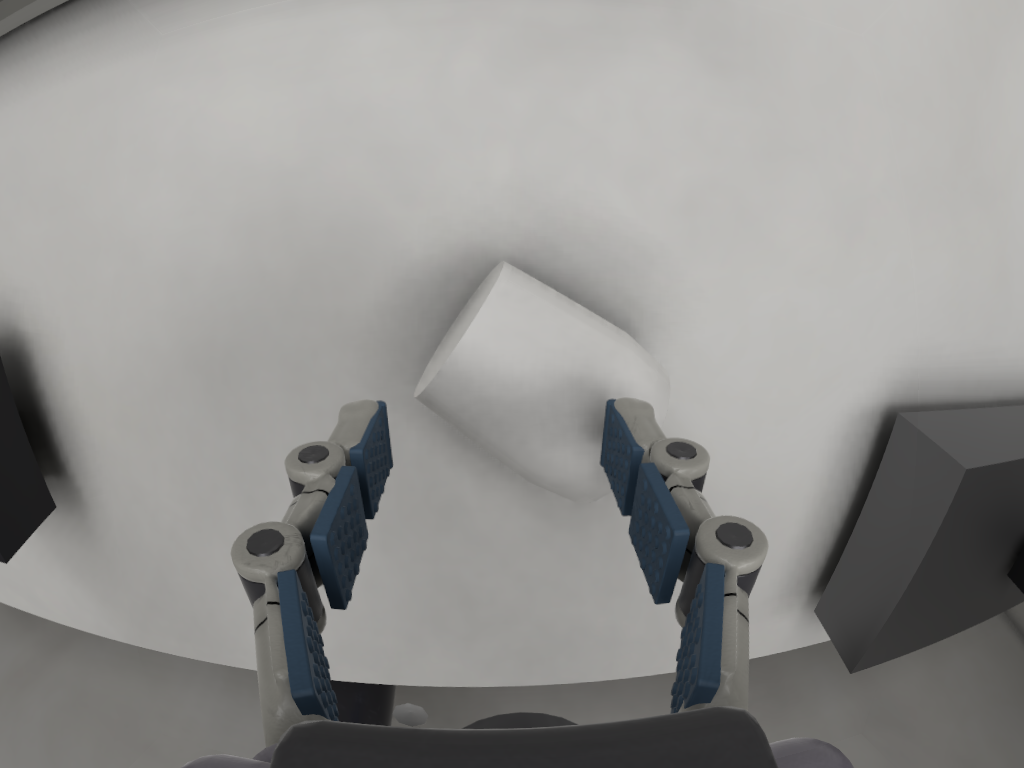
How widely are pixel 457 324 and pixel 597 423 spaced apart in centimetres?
6.8

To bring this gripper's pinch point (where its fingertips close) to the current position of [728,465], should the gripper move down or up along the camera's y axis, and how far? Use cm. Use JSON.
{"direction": "down", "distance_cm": 2.3}

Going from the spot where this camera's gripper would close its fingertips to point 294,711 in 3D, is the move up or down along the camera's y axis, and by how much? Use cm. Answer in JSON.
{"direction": "down", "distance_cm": 2.8}

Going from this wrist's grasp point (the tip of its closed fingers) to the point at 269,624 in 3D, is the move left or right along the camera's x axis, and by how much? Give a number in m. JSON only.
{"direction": "left", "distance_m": 0.035}

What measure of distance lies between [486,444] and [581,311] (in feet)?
0.190

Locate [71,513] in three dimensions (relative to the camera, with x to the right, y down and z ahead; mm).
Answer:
(-305, 90, 259)

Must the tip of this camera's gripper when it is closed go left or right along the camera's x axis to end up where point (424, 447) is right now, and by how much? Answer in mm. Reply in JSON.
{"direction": "left", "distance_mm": 38}

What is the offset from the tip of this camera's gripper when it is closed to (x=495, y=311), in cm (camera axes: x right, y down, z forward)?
(-0.1, -4.4, 2.4)

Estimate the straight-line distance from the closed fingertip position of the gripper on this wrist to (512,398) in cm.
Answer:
3.2

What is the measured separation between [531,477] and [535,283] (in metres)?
0.070

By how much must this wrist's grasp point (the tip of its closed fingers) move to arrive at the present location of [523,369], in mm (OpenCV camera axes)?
(8, -25, 25)

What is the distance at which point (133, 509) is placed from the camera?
25.7 cm

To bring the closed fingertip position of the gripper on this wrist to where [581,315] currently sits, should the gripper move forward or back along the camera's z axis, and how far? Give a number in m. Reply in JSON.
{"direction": "forward", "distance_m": 0.040}

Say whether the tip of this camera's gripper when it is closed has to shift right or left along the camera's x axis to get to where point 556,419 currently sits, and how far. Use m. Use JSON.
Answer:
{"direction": "right", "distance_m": 0.018}

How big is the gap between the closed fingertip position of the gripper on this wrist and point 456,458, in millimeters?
113

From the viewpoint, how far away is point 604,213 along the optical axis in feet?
0.665

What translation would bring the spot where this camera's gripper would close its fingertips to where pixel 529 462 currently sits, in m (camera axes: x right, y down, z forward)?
(0.010, 0.007, 0.040)

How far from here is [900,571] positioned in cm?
22.0

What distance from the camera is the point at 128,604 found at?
0.296m

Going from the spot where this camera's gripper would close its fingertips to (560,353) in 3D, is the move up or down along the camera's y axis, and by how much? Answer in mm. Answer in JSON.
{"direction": "up", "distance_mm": 31}
